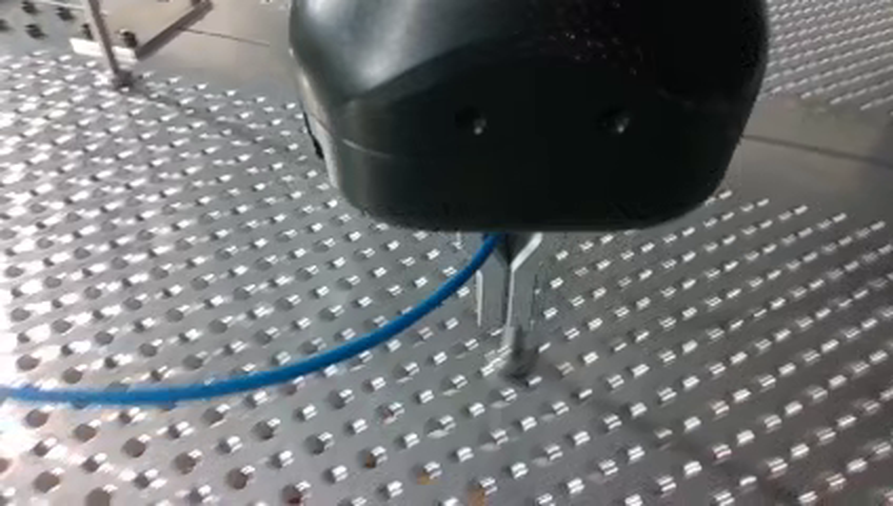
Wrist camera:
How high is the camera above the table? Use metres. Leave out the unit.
0.208
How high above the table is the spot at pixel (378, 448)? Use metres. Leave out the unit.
0.000
